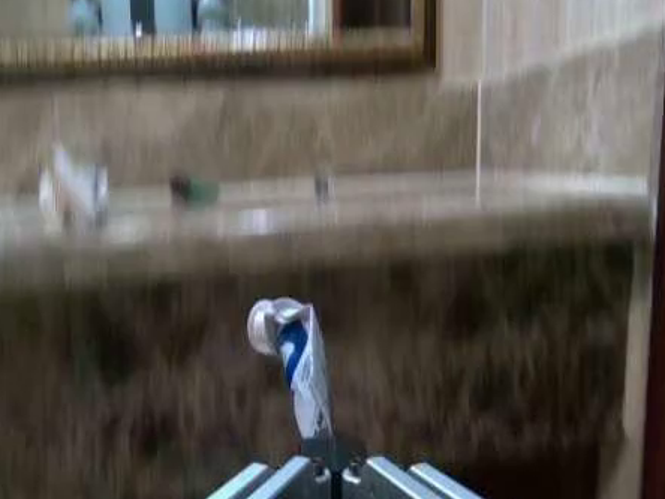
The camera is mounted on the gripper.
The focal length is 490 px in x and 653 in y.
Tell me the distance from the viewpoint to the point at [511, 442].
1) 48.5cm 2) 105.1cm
1
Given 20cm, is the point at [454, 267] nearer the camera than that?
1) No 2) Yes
1
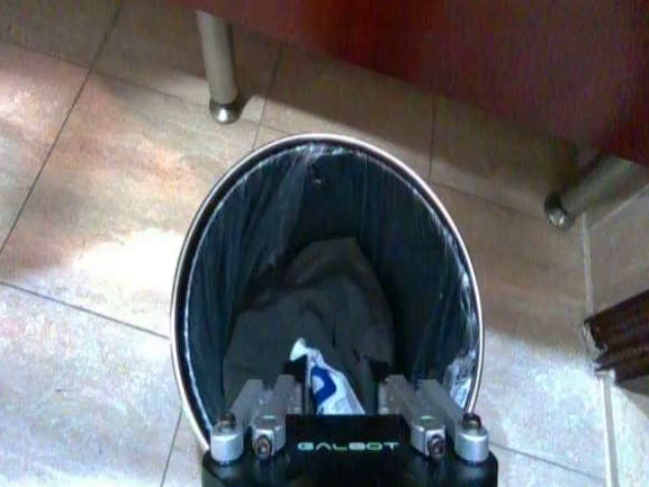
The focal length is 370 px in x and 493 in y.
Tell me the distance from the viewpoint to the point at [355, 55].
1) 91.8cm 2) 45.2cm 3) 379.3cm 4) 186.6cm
2
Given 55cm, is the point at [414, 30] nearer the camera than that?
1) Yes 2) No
1
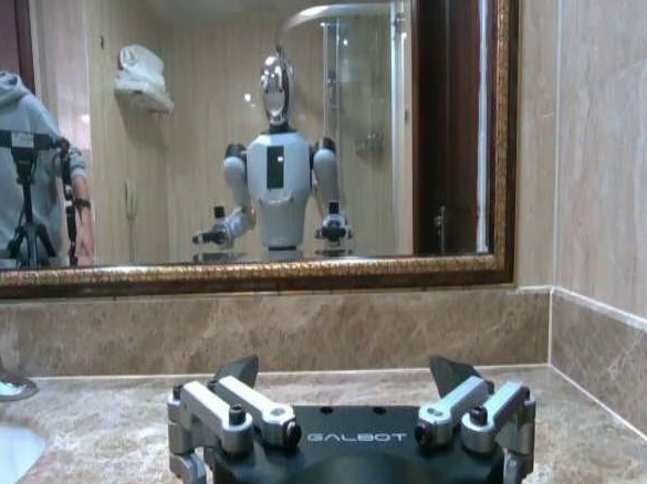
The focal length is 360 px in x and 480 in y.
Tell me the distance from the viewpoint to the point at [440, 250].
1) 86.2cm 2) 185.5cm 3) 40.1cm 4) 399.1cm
2
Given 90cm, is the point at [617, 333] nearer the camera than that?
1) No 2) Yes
2
